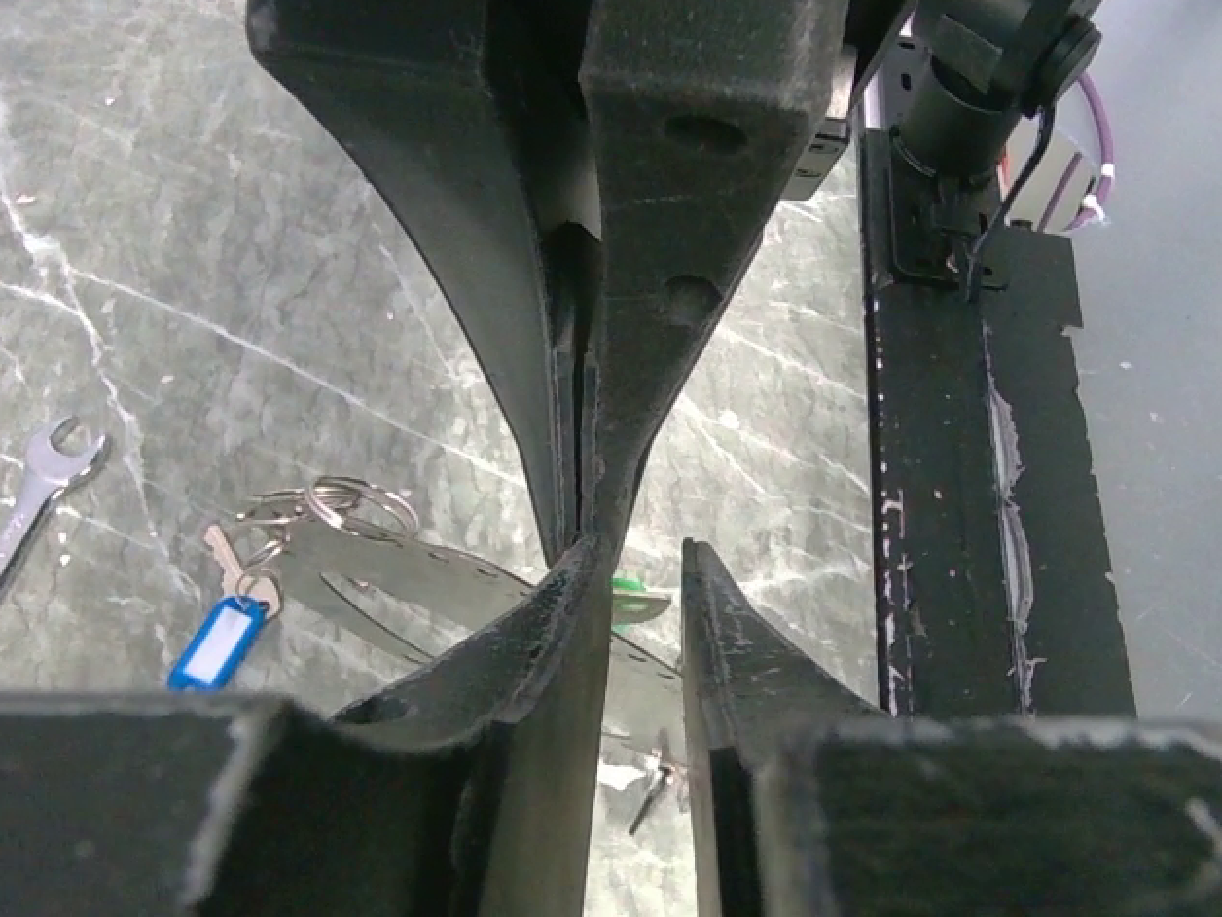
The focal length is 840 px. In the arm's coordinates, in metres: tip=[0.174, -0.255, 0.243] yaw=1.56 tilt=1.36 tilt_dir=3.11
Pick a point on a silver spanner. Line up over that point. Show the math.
Silver spanner: pixel (55, 470)
Going straight down, the gripper lands at: (615, 746)
Offset right in the image: about -0.256 m
Offset up in the image: about 0.109 m
Image right, in the arm's axes = (cos(yaw), sin(yaw)) = (cos(1.56), sin(1.56)) = (0.011, 1.000)
Image up, in the arm's axes = (-sin(yaw), cos(yaw)) = (-1.000, 0.011)
Move = offset right * image right + offset up * image up = -0.256 * (0.011, 1.000) + 0.109 * (-1.000, 0.011) = (-0.112, -0.255) m
Target = tip + move = (0.174, -0.255) + (-0.112, -0.255) = (0.062, -0.510) m
Distance to move = sqrt((-0.112)^2 + (-0.255)^2) = 0.279 m
Already lined up (within 0.02 m)? 0.279 >= 0.02, so no
